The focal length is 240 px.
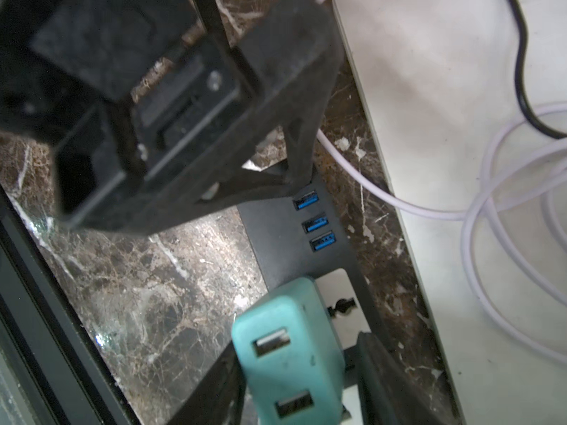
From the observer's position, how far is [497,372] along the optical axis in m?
0.112

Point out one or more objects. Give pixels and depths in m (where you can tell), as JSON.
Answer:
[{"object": "black power strip", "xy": [283, 236], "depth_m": 0.125}, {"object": "closed silver laptop", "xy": [443, 110], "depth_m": 0.127}, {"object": "teal charger", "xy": [287, 349], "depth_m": 0.074}, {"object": "black cable", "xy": [519, 73]}]

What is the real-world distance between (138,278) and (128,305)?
19mm

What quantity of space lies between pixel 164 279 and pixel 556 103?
0.252m

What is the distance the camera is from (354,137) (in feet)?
0.496

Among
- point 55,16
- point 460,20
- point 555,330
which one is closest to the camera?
point 55,16

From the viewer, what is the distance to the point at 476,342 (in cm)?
11.5

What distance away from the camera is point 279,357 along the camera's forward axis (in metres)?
0.074

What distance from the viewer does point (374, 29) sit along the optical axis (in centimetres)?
14.0

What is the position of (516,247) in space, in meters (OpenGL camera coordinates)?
(0.120, -0.017, -0.113)

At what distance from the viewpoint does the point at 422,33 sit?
13.3 centimetres

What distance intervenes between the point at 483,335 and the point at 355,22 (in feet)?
0.593

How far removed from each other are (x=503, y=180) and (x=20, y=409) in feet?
1.108

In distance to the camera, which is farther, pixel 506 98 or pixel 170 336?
pixel 170 336

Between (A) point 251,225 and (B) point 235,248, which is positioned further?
(B) point 235,248

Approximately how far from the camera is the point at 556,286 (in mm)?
107

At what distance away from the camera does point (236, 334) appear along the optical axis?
79mm

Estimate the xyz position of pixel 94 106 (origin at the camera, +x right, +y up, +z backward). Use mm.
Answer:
(-42, 22, -57)
